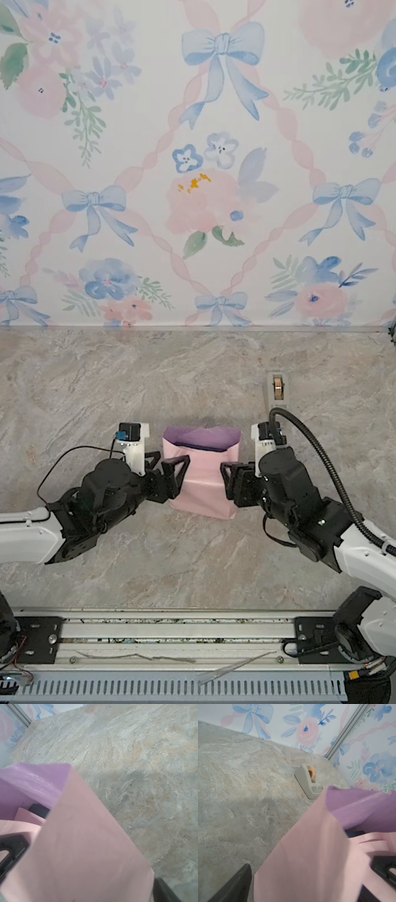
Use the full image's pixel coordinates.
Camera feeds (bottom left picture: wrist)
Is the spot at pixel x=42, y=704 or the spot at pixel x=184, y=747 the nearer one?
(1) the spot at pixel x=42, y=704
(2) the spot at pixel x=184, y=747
2
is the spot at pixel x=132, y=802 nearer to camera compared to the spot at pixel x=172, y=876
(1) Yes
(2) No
2
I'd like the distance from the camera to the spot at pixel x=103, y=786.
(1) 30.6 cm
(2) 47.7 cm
1
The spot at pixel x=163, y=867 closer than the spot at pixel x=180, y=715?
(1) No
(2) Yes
2
